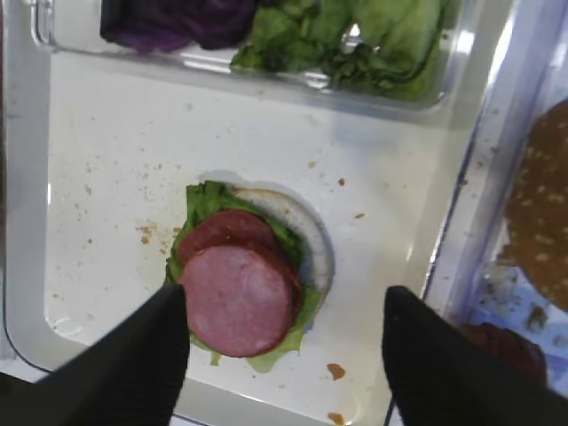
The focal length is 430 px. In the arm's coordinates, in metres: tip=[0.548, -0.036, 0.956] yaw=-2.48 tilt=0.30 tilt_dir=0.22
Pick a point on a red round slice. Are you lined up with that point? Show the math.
Red round slice: at (237, 286)
Spot straight below the gripper: (348, 203)
Gap right in the picture ≈ -0.049 m
Gap up in the picture ≈ -0.038 m
Picture right, in the arm's axes = (cos(yaw), sin(yaw)) = (cos(-2.48), sin(-2.48)) = (-0.789, -0.614)
Picture up, in the arm's axes = (-sin(yaw), cos(yaw)) = (0.614, -0.789)
Move = gap right · picture right + gap up · picture up = -0.049 · (-0.789, -0.614) + (-0.038) · (0.614, -0.789) = (0.015, 0.060) m
Goal = tip + move = (0.548, -0.036) + (0.015, 0.060) = (0.563, 0.024) m
Length of the move = √(0.015² + 0.060²) = 0.062 m
Lined up (within 0.02 m)? 0.062 ≥ 0.02, so no
